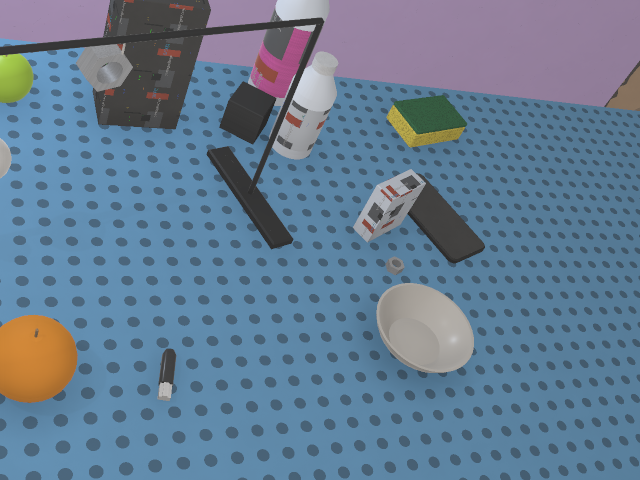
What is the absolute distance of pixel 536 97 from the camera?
190.2 centimetres

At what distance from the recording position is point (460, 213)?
1.133 metres

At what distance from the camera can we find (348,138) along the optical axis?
1155 mm

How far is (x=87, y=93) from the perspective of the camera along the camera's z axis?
1.032 m

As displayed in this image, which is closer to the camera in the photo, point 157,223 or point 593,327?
point 157,223

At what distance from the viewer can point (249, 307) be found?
0.901m

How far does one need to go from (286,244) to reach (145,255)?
6.71 inches

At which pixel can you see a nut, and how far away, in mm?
(396, 263), 1019 mm

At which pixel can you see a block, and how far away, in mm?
[247, 112], 1044 mm

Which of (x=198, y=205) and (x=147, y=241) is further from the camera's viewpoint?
(x=198, y=205)

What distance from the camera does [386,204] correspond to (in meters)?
0.984

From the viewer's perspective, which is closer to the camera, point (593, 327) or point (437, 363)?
point (437, 363)

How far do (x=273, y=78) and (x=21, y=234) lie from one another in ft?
1.354

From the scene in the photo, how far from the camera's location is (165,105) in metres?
1.008

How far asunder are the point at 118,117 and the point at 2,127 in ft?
0.438

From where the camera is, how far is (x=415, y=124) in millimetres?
1175

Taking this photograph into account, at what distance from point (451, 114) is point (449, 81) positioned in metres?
0.590

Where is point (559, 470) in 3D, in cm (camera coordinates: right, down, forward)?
(26.3, 25.3, 90.3)

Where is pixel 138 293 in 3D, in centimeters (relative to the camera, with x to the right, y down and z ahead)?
(-19.0, 5.6, 86.2)
